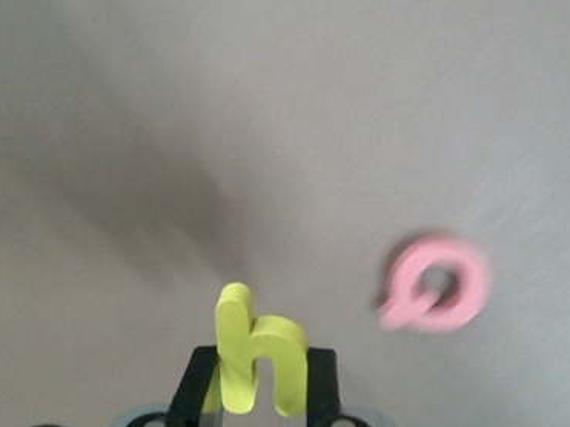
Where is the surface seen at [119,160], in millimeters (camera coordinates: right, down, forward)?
(-56, -18, 203)

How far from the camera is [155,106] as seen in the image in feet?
0.65

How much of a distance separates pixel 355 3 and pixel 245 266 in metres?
0.10

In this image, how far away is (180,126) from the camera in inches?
7.85

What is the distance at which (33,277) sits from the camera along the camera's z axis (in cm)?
21.6

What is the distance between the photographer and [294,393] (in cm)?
15.2

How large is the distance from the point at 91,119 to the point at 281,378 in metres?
0.11

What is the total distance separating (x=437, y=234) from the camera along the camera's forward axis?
20.8cm

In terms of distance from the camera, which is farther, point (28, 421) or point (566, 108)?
point (28, 421)

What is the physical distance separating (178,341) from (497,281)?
11.7cm

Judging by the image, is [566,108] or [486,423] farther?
[486,423]

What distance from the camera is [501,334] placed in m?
0.22

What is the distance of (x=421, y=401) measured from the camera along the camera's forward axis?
22.6 cm

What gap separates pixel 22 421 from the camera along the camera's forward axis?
0.23 meters

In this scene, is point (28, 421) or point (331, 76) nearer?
point (331, 76)

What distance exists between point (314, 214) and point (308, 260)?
0.056ft

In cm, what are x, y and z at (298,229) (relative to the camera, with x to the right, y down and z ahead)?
(0.5, 0.5, 20.9)

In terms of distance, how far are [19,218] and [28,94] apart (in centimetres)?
4.4

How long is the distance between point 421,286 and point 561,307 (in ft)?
0.17

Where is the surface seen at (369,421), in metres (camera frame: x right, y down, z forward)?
(0.031, 0.077, 0.225)

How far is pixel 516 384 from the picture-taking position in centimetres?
22.3
